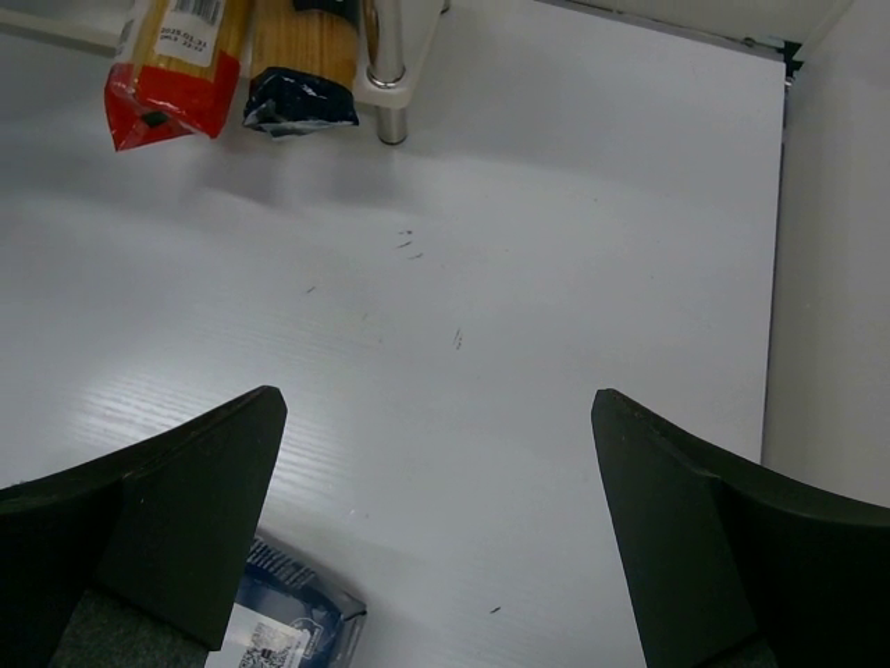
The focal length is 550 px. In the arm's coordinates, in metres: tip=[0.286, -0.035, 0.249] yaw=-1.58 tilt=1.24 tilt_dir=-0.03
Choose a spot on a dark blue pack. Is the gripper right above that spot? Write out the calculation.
Dark blue pack: pixel (285, 628)
Where the gripper would land: (428, 485)
Gap right in the image ≈ -0.069 m
Gap up in the image ≈ -0.077 m
Image right, in the arm's axes = (cos(yaw), sin(yaw)) = (cos(-1.58), sin(-1.58)) = (-0.009, -1.000)
Image up, in the arm's axes = (-sin(yaw), cos(yaw)) = (1.000, -0.009)
Move = gap right * image right + gap up * image up = -0.069 * (-0.009, -1.000) + (-0.077) * (1.000, -0.009) = (-0.076, 0.070) m
New position = tip + move = (0.286, -0.035) + (-0.076, 0.070) = (0.210, 0.035) m
Distance to move = sqrt((-0.076)^2 + 0.070^2) = 0.103 m
Lined up (within 0.02 m)? 0.103 >= 0.02, so no
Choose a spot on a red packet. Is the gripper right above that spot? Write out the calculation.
Red packet: pixel (168, 71)
Where the gripper would land: (428, 485)
Gap right in the image ≈ -0.175 m
Gap up in the image ≈ 0.246 m
Image right, in the arm's axes = (cos(yaw), sin(yaw)) = (cos(-1.58), sin(-1.58)) = (-0.009, -1.000)
Image up, in the arm's axes = (-sin(yaw), cos(yaw)) = (1.000, -0.009)
Move = gap right * image right + gap up * image up = -0.175 * (-0.009, -1.000) + 0.246 * (1.000, -0.009) = (0.248, 0.173) m
New position = tip + move = (0.286, -0.035) + (0.248, 0.173) = (0.534, 0.138) m
Distance to move = sqrt(0.248^2 + 0.173^2) = 0.302 m
Lined up (within 0.02 m)? 0.302 >= 0.02, so no
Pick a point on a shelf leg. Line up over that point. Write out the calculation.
Shelf leg: pixel (391, 71)
Where the gripper would land: (428, 485)
Gap right in the image ≈ -0.034 m
Gap up in the image ≈ 0.276 m
Image right, in the arm's axes = (cos(yaw), sin(yaw)) = (cos(-1.58), sin(-1.58)) = (-0.009, -1.000)
Image up, in the arm's axes = (-sin(yaw), cos(yaw)) = (1.000, -0.009)
Move = gap right * image right + gap up * image up = -0.034 * (-0.009, -1.000) + 0.276 * (1.000, -0.009) = (0.276, 0.032) m
New position = tip + move = (0.286, -0.035) + (0.276, 0.032) = (0.562, -0.003) m
Distance to move = sqrt(0.276^2 + 0.032^2) = 0.278 m
Lined up before moving (within 0.02 m)? 0.278 >= 0.02, so no
